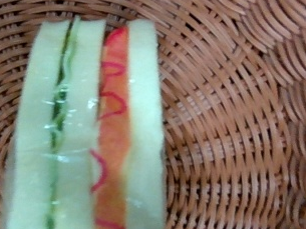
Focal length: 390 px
Comparing the sandwich at x=82, y=180 and the spot at pixel x=248, y=157, the more distant object is the spot at pixel x=248, y=157.
Judging by eye, the spot at pixel x=66, y=82 is 133 millimetres from the camera.
A string stretched from the sandwich at x=82, y=180 to the spot at pixel x=94, y=107 would measure 25 millimetres.
Looking through the camera, the spot at pixel x=102, y=76 is about 136 millimetres away.
The distance from the camera to the spot at pixel x=108, y=143 is 128 millimetres.
The vector from the spot at pixel x=55, y=129 to the spot at pixel x=102, y=76 has a length of 25 millimetres.
Going straight from the spot at pixel x=48, y=31 to the spot at pixel x=248, y=157 covers 110 millimetres.
Seen from the camera, the spot at pixel x=55, y=129 lies at a depth of 128 millimetres.
